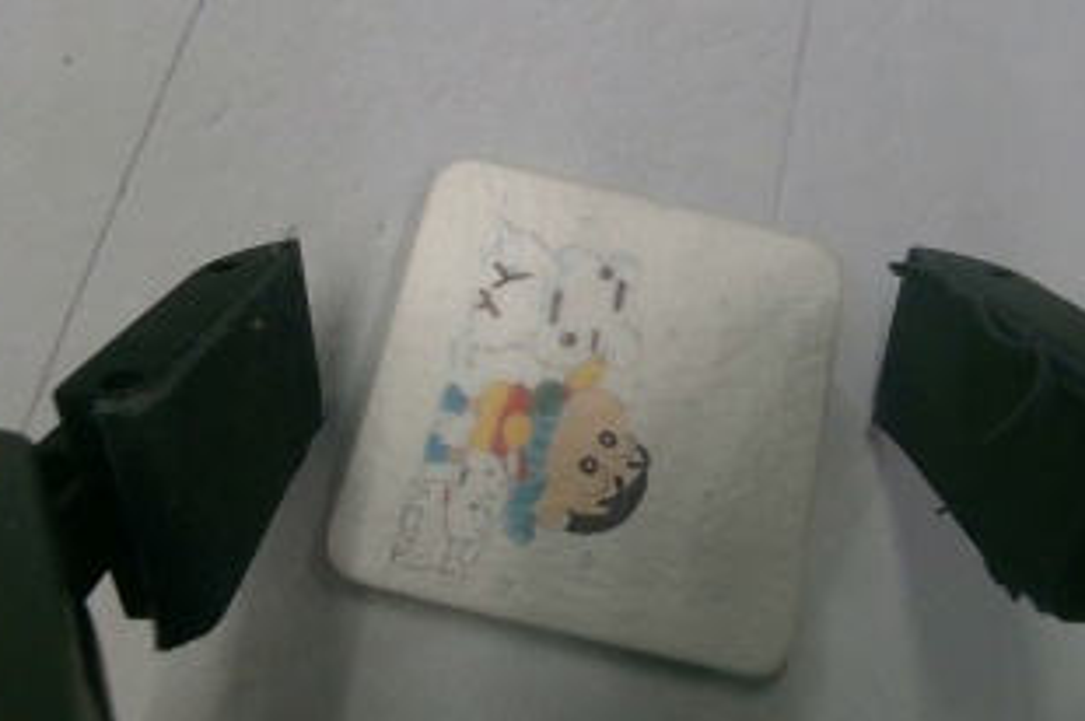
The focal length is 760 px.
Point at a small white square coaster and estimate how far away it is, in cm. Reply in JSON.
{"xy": [579, 498], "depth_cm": 9.2}
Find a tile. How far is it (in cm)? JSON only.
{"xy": [1041, 127], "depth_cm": 11.7}
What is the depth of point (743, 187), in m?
0.11
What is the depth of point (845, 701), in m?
0.09
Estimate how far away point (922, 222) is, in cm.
11.1
